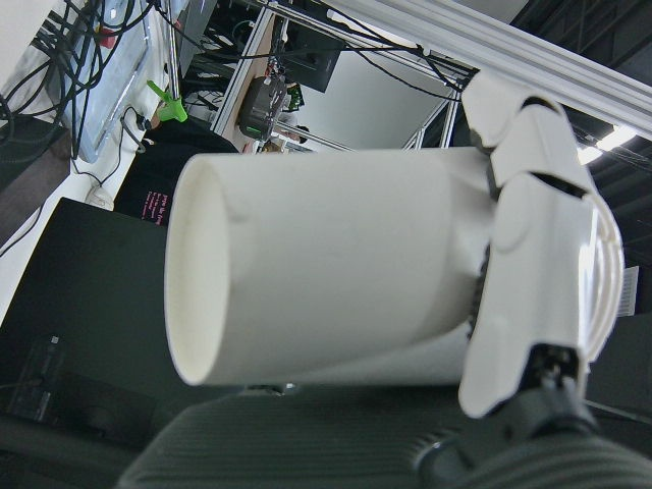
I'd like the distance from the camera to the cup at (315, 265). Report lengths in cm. About 10.3 centimeters.
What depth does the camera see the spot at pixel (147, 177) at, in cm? About 129.5 centimeters.
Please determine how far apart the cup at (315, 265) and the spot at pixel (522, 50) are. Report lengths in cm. About 62.1 centimeters.
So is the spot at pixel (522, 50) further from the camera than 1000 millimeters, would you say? No.
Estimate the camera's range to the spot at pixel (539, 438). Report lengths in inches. About 3.0 inches.
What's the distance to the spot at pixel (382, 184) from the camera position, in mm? About 110 millimeters.
